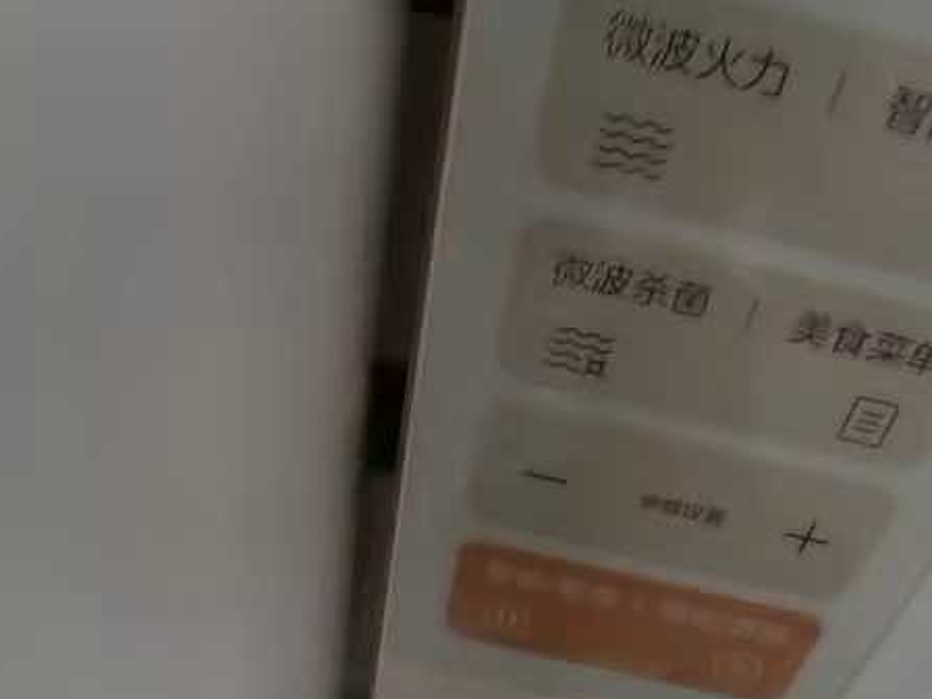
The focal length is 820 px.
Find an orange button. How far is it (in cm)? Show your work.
Pixel: (528, 602)
Edges: (454, 585), (802, 663)
Apparent size = √((802 - 454)² + (663 - 585)²) = 357 px
Physical size ≈ 5.8 cm
Depth = focal length · physical size / apparent size = 820 · 5.8 / 357 = 13.3 cm
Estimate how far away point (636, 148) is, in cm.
8.8
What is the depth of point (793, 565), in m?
0.121
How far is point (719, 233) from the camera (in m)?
0.093
